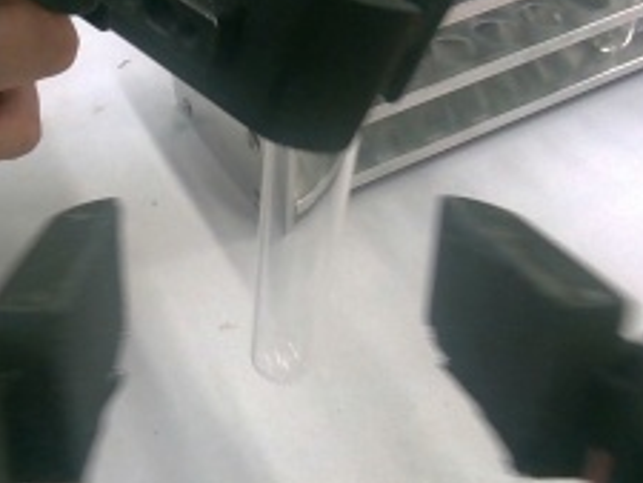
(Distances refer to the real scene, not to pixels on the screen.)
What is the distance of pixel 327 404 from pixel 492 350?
111 mm

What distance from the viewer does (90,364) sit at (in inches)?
3.21

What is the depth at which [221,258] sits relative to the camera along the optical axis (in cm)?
23.4

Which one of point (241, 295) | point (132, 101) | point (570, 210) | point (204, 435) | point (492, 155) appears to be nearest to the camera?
point (204, 435)

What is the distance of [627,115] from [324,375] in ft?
0.623

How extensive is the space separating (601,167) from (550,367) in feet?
0.703

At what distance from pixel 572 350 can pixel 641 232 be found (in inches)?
7.49

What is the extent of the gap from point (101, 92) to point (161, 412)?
0.184 m

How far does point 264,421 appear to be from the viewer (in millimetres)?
190

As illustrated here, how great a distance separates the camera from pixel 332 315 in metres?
0.218

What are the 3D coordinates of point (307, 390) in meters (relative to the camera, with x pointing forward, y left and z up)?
(0.198, 0.005, -0.047)

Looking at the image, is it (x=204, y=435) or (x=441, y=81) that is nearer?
(x=204, y=435)

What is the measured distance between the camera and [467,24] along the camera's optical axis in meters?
0.246

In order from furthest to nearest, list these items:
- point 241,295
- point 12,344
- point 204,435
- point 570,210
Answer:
point 570,210
point 241,295
point 204,435
point 12,344

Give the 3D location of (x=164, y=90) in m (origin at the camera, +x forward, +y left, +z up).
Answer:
(0.306, 0.080, 0.076)

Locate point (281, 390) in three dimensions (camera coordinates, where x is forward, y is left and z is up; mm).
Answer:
(198, 13, -47)

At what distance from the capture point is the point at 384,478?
18.0 centimetres

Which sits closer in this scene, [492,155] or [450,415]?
[450,415]

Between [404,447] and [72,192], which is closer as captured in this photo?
[404,447]

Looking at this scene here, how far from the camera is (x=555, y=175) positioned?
0.880 ft

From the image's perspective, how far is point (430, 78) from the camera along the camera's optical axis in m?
0.238

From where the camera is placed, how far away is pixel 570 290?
0.263 feet

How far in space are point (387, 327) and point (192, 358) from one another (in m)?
0.067
